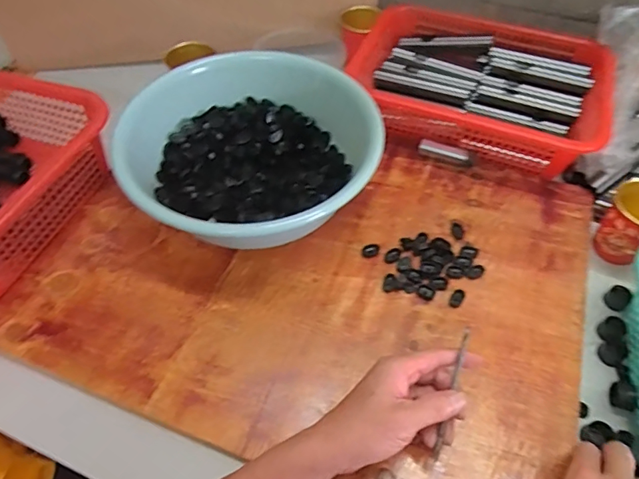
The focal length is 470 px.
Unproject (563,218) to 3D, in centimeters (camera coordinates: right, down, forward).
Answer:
(30.3, -2.6, 59.0)

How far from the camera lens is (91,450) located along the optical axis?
0.463 metres

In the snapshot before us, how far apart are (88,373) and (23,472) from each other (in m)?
0.239

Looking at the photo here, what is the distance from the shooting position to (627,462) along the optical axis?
0.373m

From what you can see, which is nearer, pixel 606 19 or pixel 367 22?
pixel 606 19

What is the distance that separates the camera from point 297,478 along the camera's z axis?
1.234 feet

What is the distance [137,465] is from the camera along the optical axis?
449 mm

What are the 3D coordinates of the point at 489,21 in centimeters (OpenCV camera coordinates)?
(25.5, -32.7, 71.1)

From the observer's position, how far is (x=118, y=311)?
0.514 meters

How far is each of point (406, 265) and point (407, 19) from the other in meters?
0.412

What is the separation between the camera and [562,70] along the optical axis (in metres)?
0.672

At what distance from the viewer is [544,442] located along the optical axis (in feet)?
1.428

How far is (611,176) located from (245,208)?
471mm

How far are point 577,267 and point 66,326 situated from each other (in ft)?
1.873

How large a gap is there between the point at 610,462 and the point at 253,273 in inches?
14.74

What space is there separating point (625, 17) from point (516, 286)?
403 millimetres

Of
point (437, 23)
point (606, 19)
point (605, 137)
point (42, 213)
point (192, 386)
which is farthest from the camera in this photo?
point (437, 23)

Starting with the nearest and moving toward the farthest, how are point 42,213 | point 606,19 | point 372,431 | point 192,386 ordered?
1. point 372,431
2. point 192,386
3. point 42,213
4. point 606,19

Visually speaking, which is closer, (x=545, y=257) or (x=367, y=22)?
(x=545, y=257)

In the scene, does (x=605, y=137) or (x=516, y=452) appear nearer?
(x=516, y=452)

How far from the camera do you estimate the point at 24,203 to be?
48.6cm

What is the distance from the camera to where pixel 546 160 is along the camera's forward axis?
0.602 metres

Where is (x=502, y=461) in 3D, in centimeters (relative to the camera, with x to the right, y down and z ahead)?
(16.5, 20.0, 42.7)
